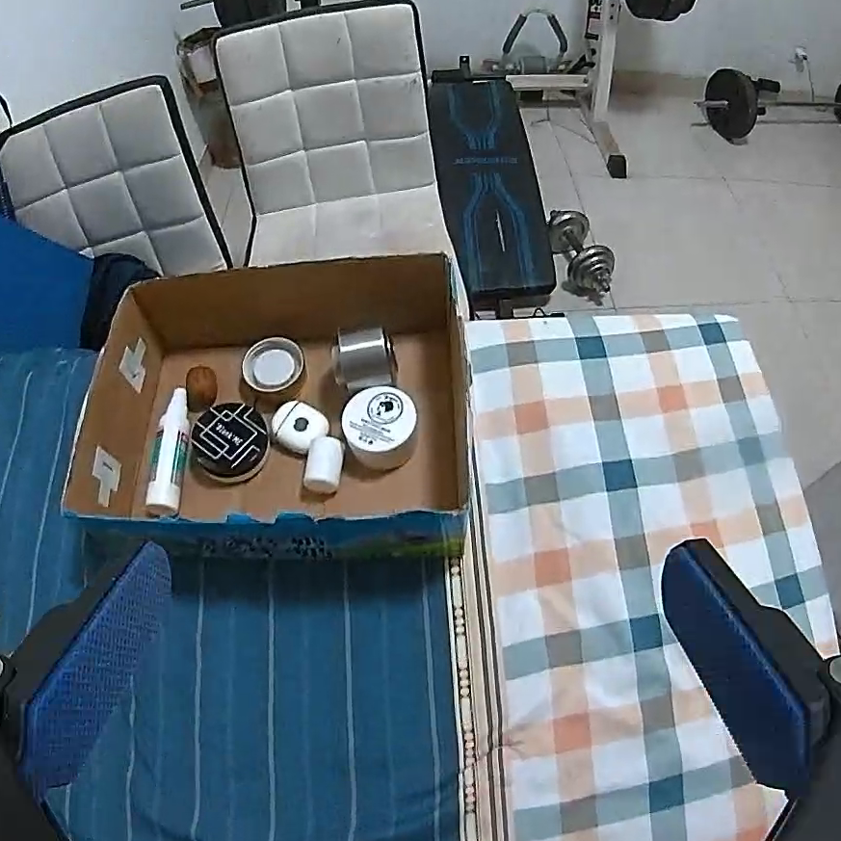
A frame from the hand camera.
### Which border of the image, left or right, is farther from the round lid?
right

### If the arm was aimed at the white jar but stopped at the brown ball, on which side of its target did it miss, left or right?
left

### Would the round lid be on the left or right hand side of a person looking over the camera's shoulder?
left

